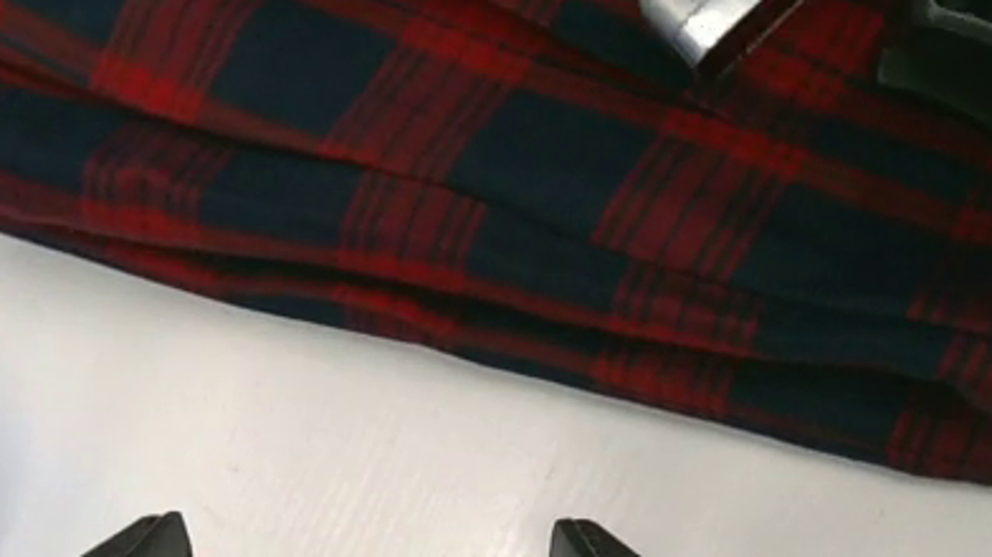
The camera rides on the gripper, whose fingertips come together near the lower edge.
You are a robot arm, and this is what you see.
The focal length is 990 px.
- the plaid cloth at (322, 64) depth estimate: 11.8 in.
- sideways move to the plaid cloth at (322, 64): 0.7 in left.
